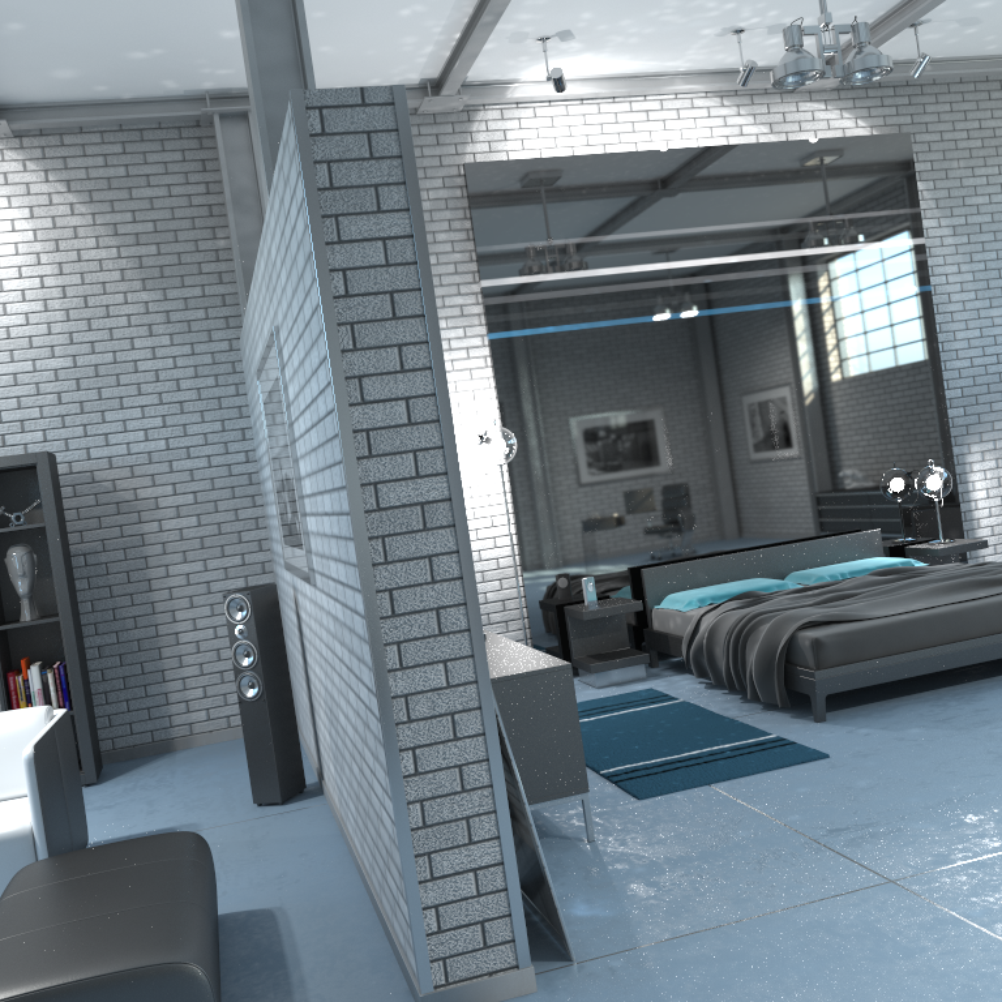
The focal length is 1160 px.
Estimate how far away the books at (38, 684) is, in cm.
662.4
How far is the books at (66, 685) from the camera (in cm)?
666.4
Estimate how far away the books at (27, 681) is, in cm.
661.3
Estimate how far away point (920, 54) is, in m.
7.646
